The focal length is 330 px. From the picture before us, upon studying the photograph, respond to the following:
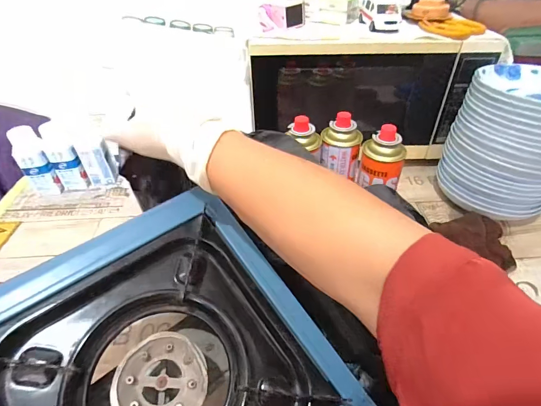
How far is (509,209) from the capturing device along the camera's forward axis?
577 millimetres

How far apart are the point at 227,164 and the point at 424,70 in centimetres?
56.1

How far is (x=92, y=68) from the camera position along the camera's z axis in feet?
2.358

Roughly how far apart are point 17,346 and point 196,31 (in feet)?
2.266

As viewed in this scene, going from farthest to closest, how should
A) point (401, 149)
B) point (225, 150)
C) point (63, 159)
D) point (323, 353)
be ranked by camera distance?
point (63, 159) → point (401, 149) → point (323, 353) → point (225, 150)

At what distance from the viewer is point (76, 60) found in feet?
2.340

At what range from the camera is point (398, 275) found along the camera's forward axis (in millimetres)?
190

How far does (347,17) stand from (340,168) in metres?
0.293

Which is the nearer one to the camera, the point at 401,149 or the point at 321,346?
the point at 321,346

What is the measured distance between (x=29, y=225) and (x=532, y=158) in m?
0.874

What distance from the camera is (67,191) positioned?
2.321 feet

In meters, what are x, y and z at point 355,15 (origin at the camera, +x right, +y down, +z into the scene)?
(0.165, -0.364, 0.633)

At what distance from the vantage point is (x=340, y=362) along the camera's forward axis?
0.993 feet

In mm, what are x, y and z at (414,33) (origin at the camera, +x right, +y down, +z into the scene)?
(260, -306, 587)

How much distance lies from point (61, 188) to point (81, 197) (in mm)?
42

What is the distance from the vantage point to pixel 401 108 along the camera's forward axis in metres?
0.707

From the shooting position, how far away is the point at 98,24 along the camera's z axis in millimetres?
721

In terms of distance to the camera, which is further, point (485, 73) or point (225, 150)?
point (485, 73)

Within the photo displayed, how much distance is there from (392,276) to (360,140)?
1.244 ft

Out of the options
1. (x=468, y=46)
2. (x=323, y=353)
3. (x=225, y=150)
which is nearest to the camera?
(x=225, y=150)

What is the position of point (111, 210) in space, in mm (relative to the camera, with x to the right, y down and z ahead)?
(-308, 14, 662)

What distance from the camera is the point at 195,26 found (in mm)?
766

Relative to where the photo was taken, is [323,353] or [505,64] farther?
[505,64]
